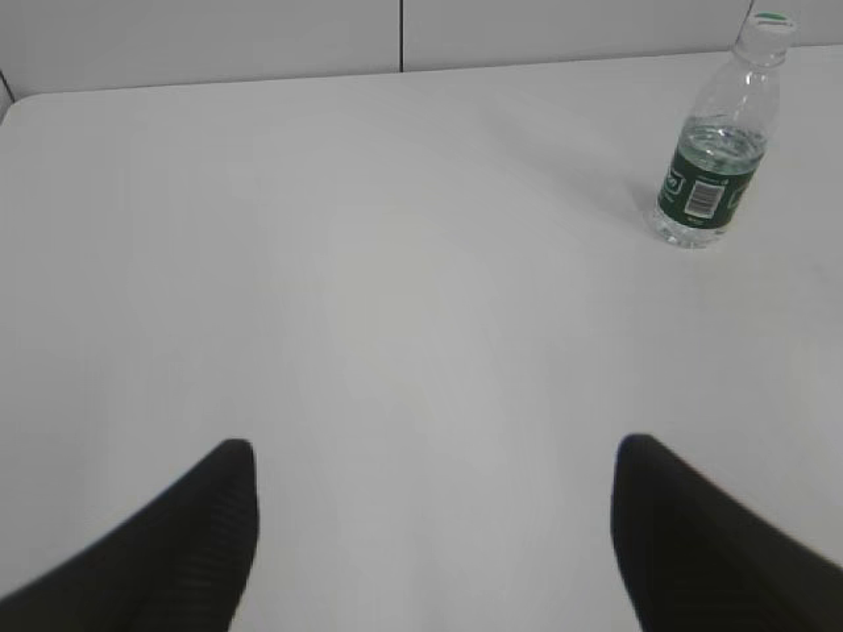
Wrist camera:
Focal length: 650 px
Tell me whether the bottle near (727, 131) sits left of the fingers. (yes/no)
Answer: No
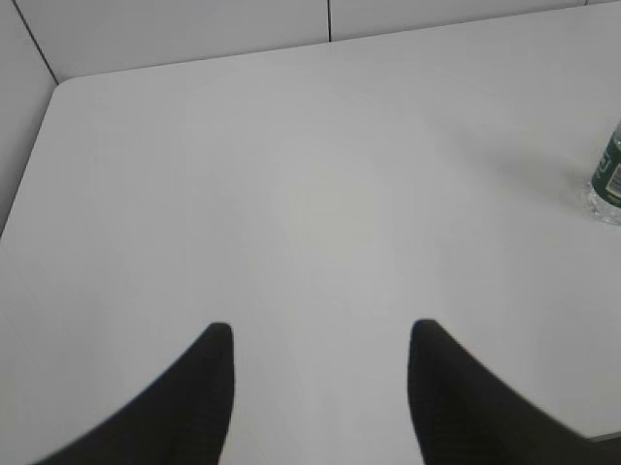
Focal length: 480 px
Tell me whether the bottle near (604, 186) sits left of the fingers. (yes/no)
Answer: No
